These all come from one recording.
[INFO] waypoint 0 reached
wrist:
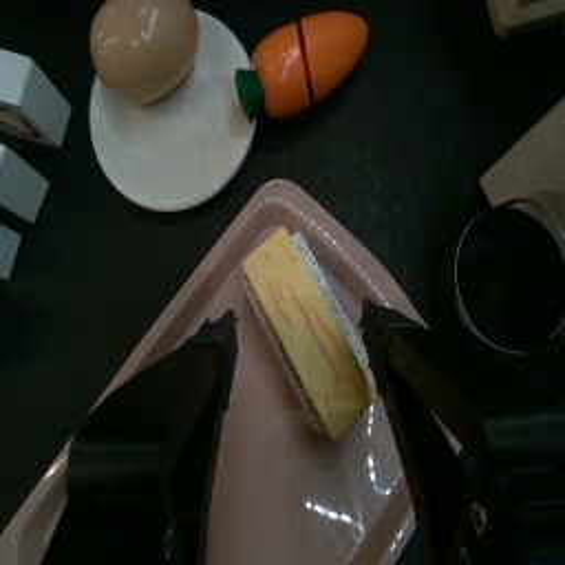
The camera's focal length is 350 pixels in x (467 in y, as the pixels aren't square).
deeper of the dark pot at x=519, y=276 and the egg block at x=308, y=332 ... the dark pot
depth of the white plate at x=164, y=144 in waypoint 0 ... 21 centimeters
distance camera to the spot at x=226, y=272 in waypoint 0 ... 20 centimeters
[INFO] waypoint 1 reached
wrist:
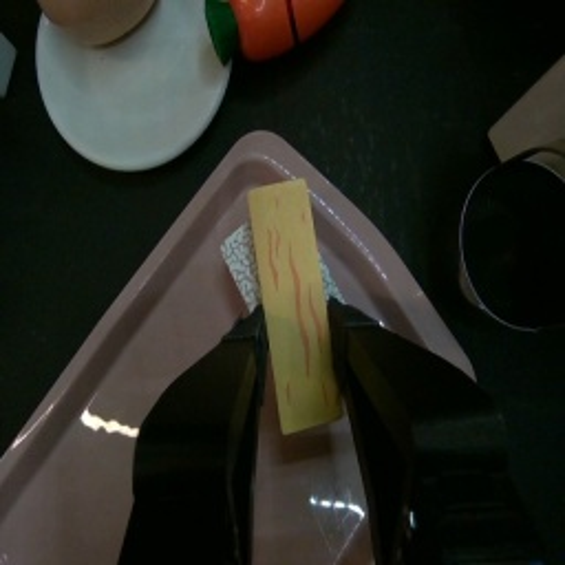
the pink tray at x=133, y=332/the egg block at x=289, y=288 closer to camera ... the egg block
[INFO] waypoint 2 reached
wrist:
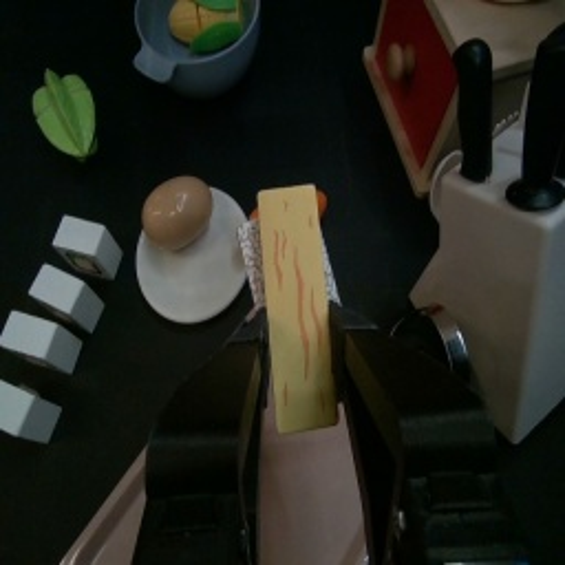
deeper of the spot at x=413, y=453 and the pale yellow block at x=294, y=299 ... the pale yellow block at x=294, y=299
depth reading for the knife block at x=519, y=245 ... 18 centimeters
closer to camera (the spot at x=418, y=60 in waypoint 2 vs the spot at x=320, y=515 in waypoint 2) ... the spot at x=320, y=515 in waypoint 2
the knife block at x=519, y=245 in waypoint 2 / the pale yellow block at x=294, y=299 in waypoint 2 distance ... 14 centimeters
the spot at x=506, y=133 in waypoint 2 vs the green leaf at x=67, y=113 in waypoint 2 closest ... the spot at x=506, y=133 in waypoint 2
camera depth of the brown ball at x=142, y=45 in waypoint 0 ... 18 centimeters
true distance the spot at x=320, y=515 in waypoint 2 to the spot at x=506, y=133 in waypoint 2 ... 23 centimeters
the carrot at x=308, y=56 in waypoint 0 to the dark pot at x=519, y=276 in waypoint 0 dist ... 15 centimeters
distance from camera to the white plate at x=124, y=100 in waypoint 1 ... 18 centimeters
